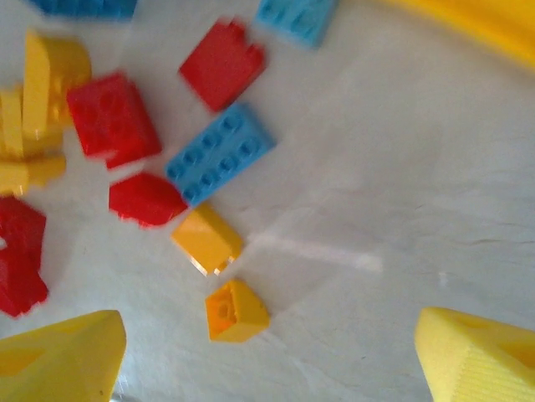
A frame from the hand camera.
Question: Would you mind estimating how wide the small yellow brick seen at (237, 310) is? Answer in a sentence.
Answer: I'd estimate 4.1cm.

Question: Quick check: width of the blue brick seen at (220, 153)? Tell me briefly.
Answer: Just about 3.1cm.

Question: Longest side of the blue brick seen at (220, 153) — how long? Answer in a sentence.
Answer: I'd put the blue brick seen at (220, 153) at 6.5cm.

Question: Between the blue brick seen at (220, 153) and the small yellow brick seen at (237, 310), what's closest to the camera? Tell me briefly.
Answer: Should be the blue brick.

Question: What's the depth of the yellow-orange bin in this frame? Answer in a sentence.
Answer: That's 12.1cm.

